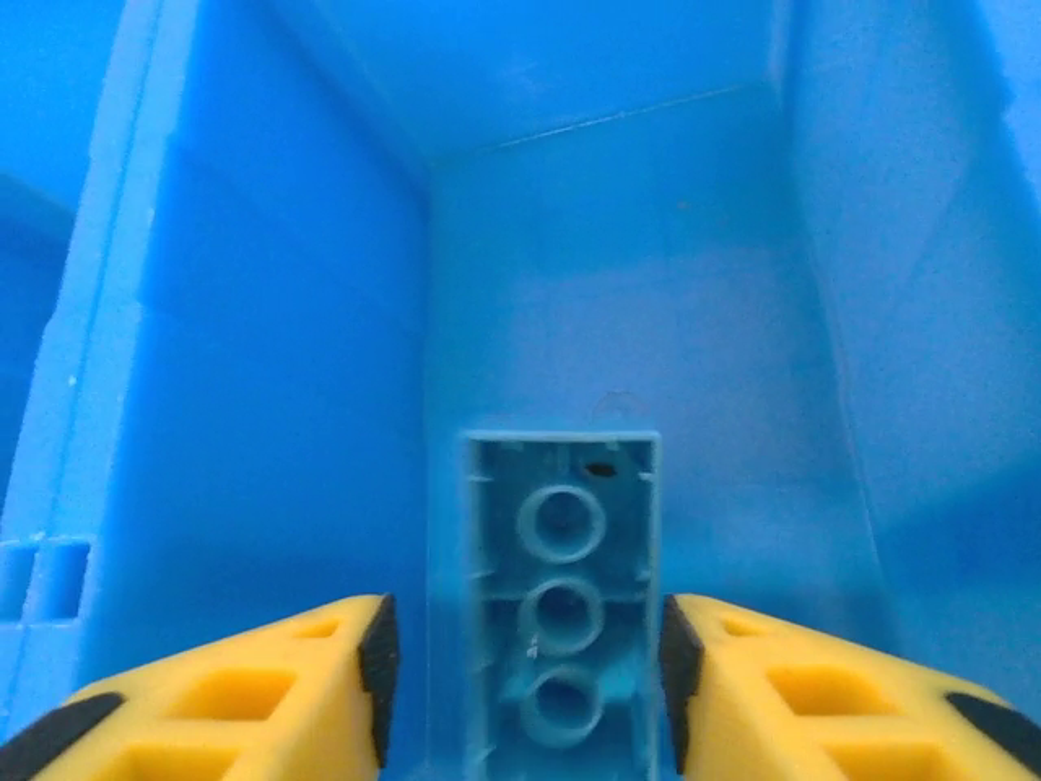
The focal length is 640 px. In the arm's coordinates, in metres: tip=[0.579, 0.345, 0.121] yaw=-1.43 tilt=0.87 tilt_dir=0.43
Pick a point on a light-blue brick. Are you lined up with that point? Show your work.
Light-blue brick: at (561, 604)
Going straight down, the gripper lands at: (552, 625)
Gap right in the picture ≈ 0.001 m
Gap up in the picture ≈ 0.003 m
Picture right, in the arm's axes = (cos(yaw), sin(yaw)) = (cos(-1.43), sin(-1.43)) = (0.140, -0.990)
Picture up, in the arm's axes = (-sin(yaw), cos(yaw)) = (0.990, 0.140)
Move = gap right * picture right + gap up * picture up = 0.001 * (0.140, -0.990) + 0.003 * (0.990, 0.140) = (0.003, -0.001) m
New position = tip + move = (0.579, 0.345) + (0.003, -0.001) = (0.582, 0.344) m
Distance to move = sqrt(0.003^2 + (-0.001)^2) = 0.003 m
Lined up (within 0.02 m)? 0.003 < 0.02, so yes
